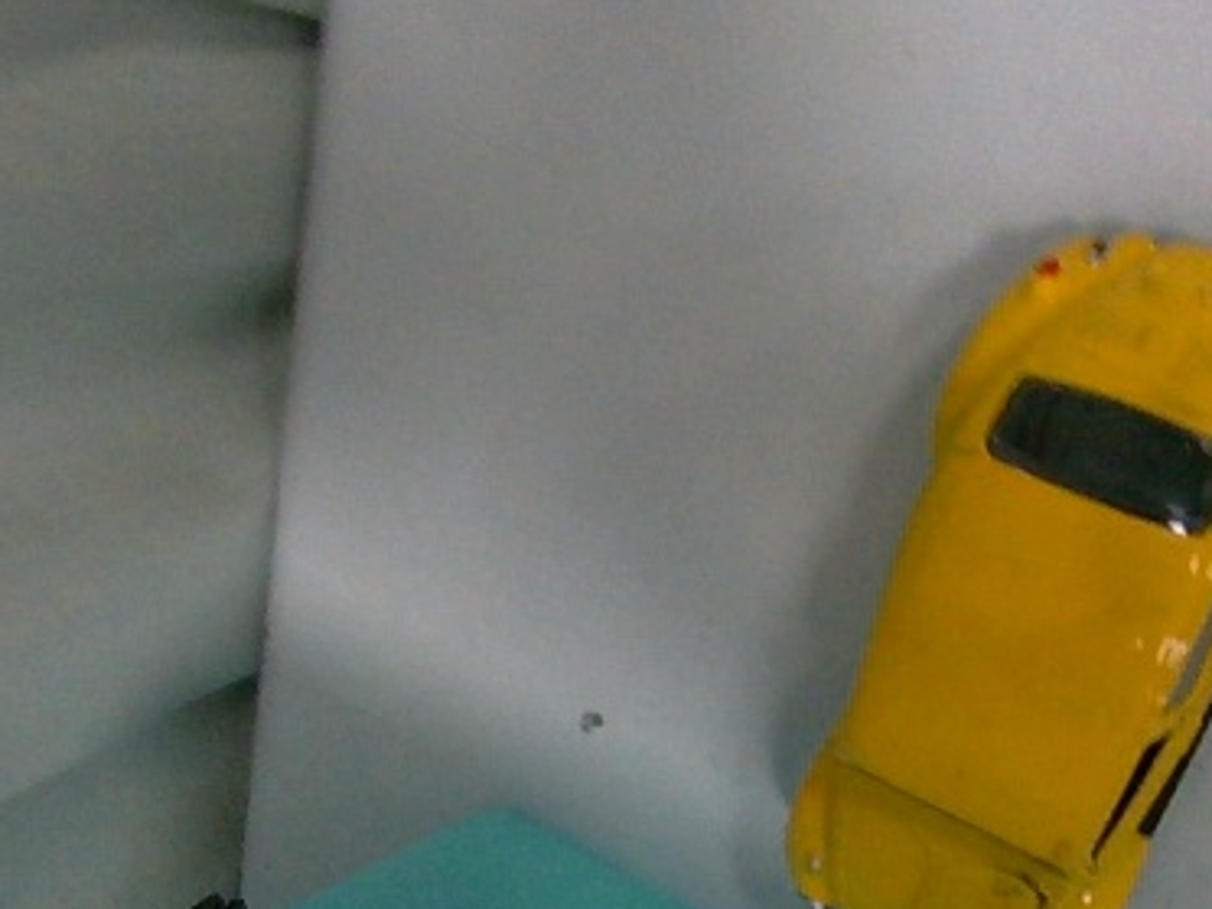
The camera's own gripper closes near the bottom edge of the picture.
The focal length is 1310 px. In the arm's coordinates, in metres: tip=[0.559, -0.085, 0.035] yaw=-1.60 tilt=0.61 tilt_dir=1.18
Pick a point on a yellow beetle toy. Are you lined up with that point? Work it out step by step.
Yellow beetle toy: pixel (1080, 614)
Where the gripper would land, going straight down: (998, 684)
Gap right in the image: about 0.008 m
Gap up in the image: about 0.009 m
Image right, in the arm's axes = (cos(yaw), sin(yaw)) = (cos(-1.60), sin(-1.60)) = (-0.029, -1.000)
Image up, in the arm's axes = (-sin(yaw), cos(yaw)) = (1.000, -0.029)
Move = gap right * image right + gap up * image up = 0.008 * (-0.029, -1.000) + 0.009 * (1.000, -0.029) = (0.009, -0.008) m
Target = tip + move = (0.559, -0.085) + (0.009, -0.008) = (0.568, -0.093) m
Distance to move = sqrt(0.009^2 + (-0.008)^2) = 0.012 m
Lined up (within 0.02 m)? 0.012 < 0.02, so yes
